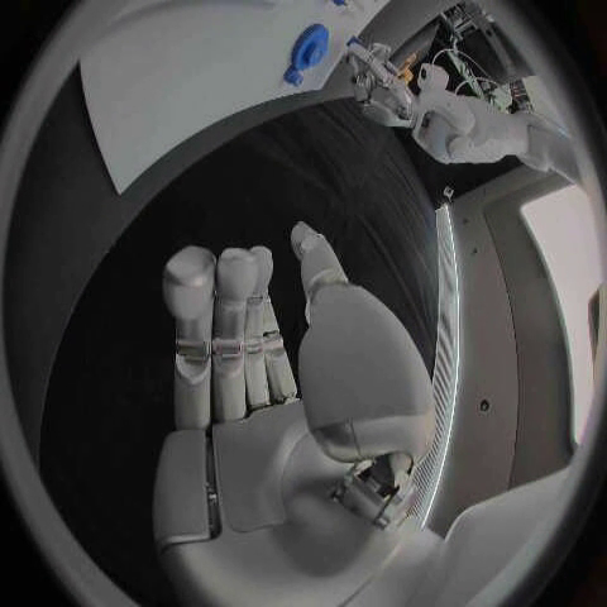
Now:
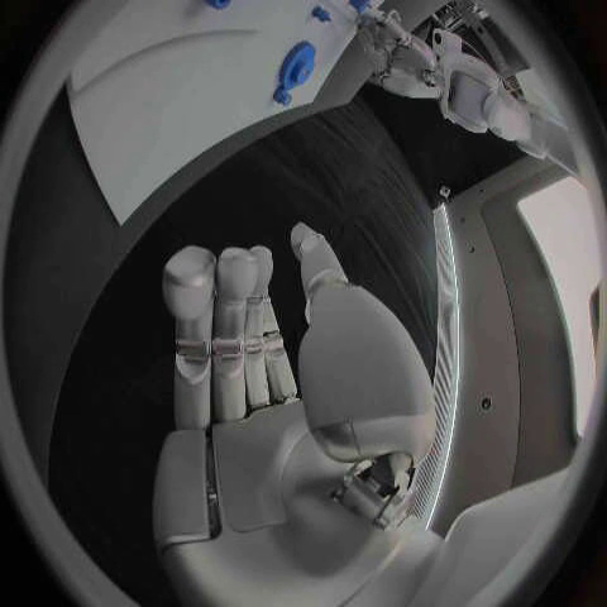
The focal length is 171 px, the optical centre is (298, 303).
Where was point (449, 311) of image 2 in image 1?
[450, 310]
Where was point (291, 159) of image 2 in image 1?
[295, 149]
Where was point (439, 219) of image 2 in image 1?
[441, 219]
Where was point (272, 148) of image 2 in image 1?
[276, 137]
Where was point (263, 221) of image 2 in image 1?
[266, 210]
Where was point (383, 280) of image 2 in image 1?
[385, 275]
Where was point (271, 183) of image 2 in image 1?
[274, 172]
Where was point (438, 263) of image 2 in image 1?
[439, 263]
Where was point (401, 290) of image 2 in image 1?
[402, 286]
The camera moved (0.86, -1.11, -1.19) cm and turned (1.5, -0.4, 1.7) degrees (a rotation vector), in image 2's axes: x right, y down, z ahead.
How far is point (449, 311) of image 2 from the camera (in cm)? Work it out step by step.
Same point in image 1: (450, 310)
Lens distortion: too large to triangulate
Estimated depth ≈ 130.0 cm
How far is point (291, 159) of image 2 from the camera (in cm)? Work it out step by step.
Same point in image 1: (295, 149)
Lens distortion: too large to triangulate
Estimated depth ≈ 74.3 cm
